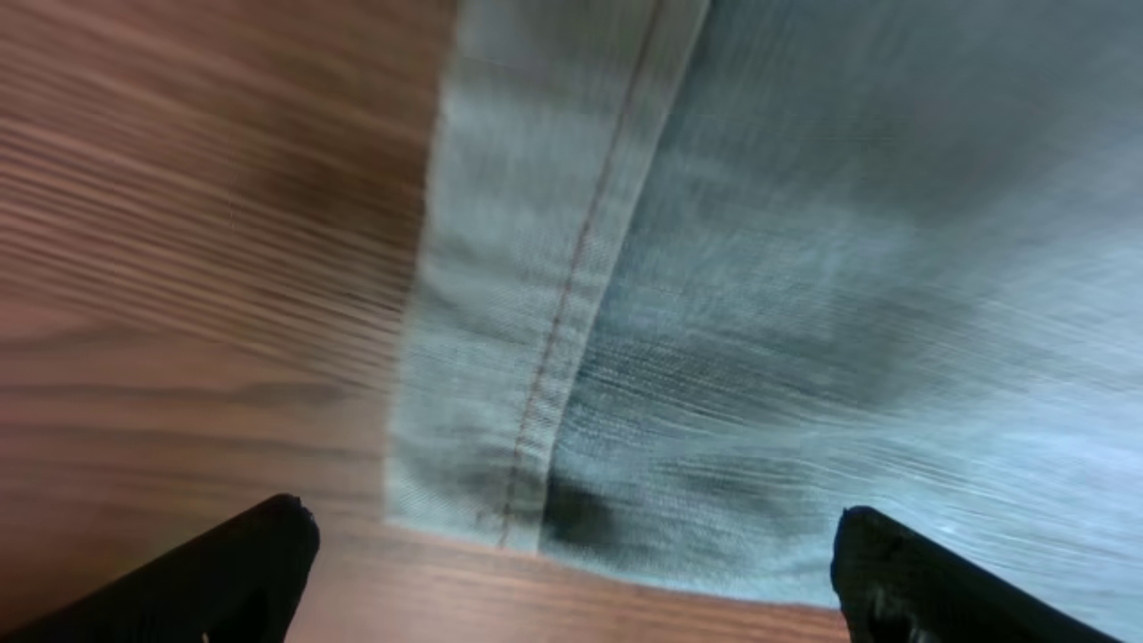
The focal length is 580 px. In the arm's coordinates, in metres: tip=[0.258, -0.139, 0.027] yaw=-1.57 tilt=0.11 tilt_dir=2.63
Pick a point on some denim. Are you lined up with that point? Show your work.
Denim: at (854, 340)
Where the gripper would land: (578, 395)
Gap right in the picture: about 0.054 m
Gap up in the picture: about 0.017 m
Picture right, in the arm's axes = (cos(yaw), sin(yaw)) = (cos(-1.57), sin(-1.57)) = (0.001, -1.000)
Picture up, in the arm's axes = (-sin(yaw), cos(yaw)) = (1.000, 0.001)
Move = gap right * picture right + gap up * picture up = 0.054 * (0.001, -1.000) + 0.017 * (1.000, 0.001) = (0.017, -0.054) m
Target = tip + move = (0.258, -0.139) + (0.017, -0.054) = (0.275, -0.193) m
Distance to move = sqrt(0.017^2 + (-0.054)^2) = 0.057 m
Lined up (within 0.02 m)? 0.057 >= 0.02, so no
